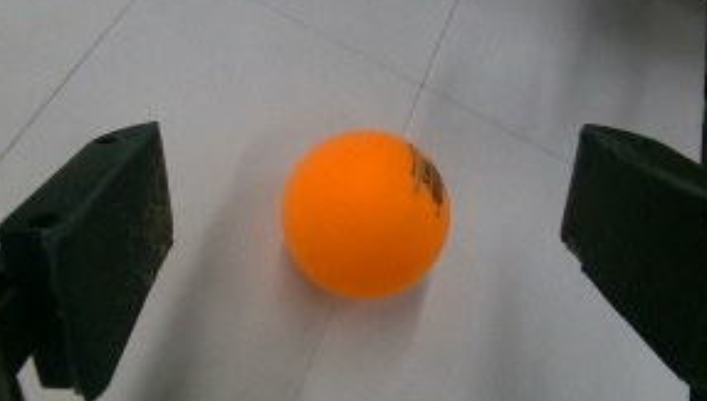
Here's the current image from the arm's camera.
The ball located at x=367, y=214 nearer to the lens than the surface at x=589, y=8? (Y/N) Y
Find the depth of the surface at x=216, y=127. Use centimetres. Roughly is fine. 15 centimetres
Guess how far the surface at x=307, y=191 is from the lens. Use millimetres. 118 millimetres
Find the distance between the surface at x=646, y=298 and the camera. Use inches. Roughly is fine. 3 inches
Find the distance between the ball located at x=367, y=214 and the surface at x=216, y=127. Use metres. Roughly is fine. 0.06 metres
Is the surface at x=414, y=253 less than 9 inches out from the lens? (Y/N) Y
